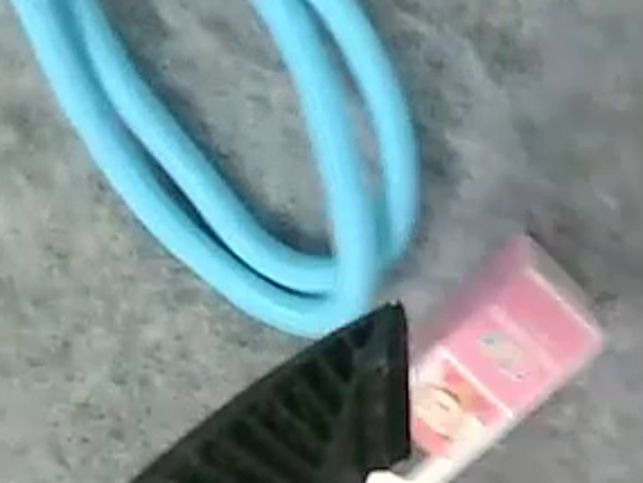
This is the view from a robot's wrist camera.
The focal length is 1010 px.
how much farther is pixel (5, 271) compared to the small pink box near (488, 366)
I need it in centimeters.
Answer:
2.3 cm
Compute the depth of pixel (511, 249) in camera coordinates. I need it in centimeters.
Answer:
15.0 cm
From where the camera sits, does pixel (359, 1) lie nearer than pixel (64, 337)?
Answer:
yes
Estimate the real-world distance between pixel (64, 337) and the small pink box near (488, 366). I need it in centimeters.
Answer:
6.7 cm
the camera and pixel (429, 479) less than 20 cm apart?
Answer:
yes
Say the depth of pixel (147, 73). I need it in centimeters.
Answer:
15.2 cm
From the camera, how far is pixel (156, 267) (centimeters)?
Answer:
16.2 cm
